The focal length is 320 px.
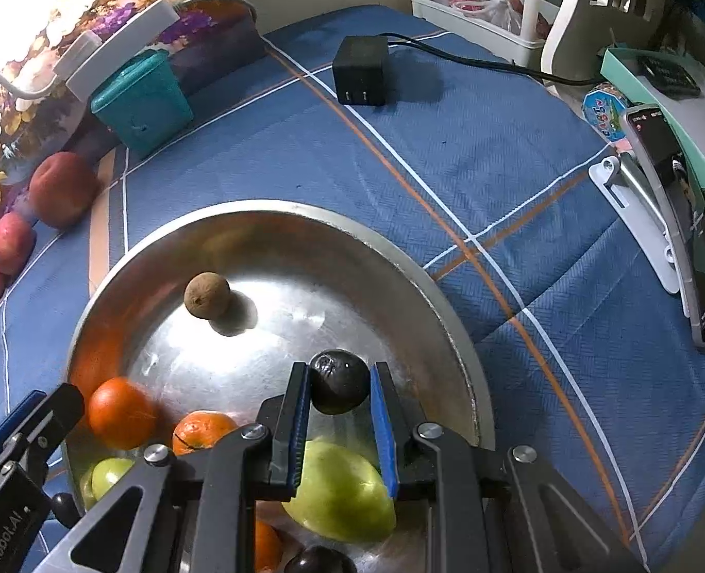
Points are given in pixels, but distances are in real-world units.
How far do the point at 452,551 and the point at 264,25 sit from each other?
0.50 m

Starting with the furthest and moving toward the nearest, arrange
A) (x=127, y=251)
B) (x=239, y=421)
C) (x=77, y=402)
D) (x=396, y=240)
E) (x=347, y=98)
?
(x=347, y=98) → (x=127, y=251) → (x=396, y=240) → (x=239, y=421) → (x=77, y=402)

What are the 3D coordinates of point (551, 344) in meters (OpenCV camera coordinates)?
(0.103, 0.030, 0.139)

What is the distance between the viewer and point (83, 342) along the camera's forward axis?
13.9 centimetres

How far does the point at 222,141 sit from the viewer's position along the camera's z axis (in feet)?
0.74

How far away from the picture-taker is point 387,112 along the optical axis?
0.702ft

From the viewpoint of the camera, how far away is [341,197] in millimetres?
186

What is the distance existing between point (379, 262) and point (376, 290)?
0.046 ft

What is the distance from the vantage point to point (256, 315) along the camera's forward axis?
164 millimetres

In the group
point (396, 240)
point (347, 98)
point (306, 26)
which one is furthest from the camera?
point (306, 26)

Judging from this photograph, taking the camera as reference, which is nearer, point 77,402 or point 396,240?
point 77,402

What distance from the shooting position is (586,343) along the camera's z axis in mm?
135

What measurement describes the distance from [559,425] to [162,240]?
9.24 inches

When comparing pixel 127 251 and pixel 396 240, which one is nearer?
pixel 396 240

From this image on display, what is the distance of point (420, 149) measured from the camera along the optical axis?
0.20 m

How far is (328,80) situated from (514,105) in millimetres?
165

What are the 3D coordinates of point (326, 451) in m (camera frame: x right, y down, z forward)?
(-0.010, 0.064, 0.111)

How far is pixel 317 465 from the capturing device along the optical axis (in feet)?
0.34

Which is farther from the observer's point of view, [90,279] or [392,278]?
[90,279]

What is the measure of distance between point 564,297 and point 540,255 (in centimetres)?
2.7

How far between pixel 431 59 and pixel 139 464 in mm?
351

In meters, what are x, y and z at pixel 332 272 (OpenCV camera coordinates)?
(-0.010, -0.007, 0.155)

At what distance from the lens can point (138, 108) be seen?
0.20 metres
